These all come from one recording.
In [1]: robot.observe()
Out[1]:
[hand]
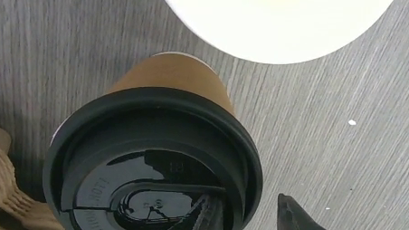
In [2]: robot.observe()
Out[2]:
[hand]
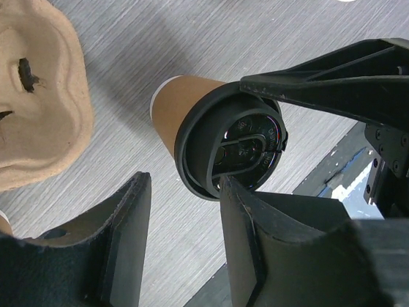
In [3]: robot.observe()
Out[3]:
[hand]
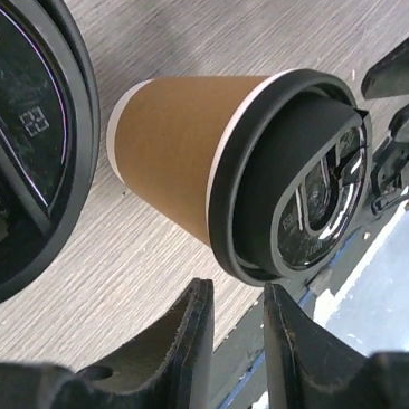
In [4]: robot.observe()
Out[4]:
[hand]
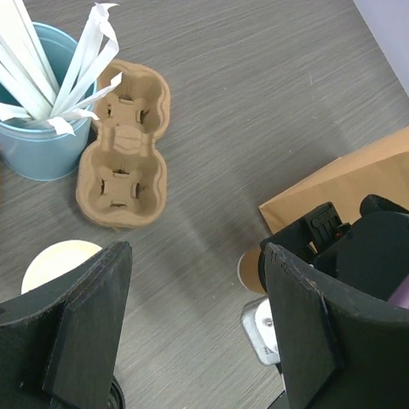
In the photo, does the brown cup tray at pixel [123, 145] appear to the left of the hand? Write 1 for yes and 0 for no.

1

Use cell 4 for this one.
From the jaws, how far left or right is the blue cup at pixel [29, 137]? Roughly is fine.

148 millimetres to the left to line up with the blue cup at pixel [29, 137].

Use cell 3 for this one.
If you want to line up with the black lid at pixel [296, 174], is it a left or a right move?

Confirmed: right.

